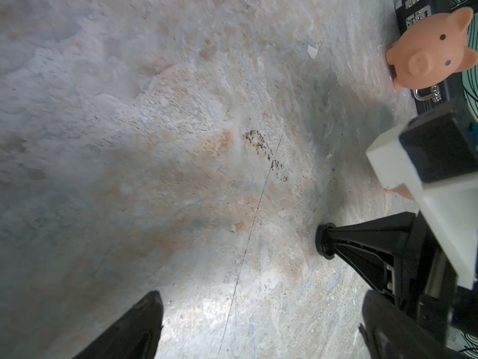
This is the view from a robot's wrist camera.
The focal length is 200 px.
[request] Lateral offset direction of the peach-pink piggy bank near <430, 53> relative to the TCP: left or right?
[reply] right
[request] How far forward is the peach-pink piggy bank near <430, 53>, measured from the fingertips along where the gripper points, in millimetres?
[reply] 311
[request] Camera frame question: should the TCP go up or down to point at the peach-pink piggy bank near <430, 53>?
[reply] up
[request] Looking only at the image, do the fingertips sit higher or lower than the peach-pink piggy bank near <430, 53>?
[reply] lower
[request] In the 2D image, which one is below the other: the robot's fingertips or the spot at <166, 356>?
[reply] the spot at <166, 356>
